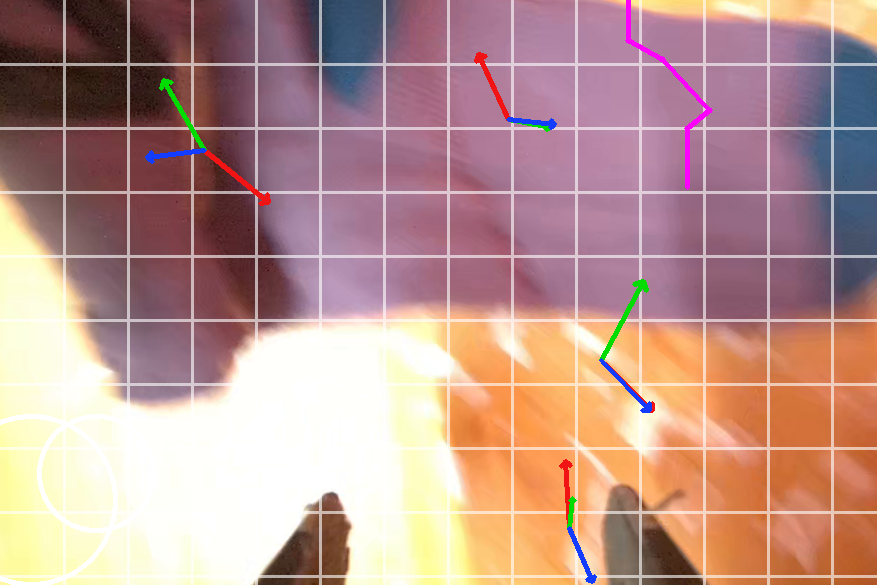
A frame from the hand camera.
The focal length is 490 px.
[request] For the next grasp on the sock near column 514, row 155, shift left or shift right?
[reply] right
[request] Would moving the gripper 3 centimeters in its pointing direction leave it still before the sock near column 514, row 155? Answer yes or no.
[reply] yes
